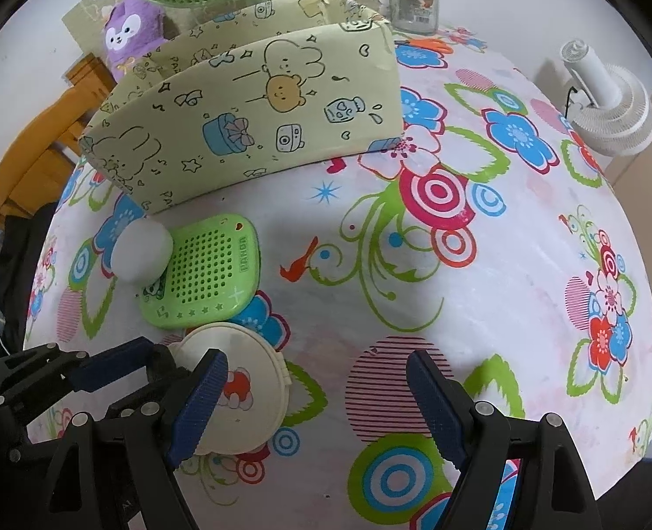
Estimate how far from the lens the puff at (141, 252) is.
About 143 millimeters
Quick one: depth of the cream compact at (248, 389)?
About 122 millimeters
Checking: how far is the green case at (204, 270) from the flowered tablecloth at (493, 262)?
About 175 millimeters
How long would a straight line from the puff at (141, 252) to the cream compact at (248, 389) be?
About 109 millimeters
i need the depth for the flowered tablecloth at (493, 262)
About 140 millimeters
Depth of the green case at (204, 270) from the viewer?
About 152 millimeters
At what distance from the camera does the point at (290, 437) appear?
About 118 millimeters
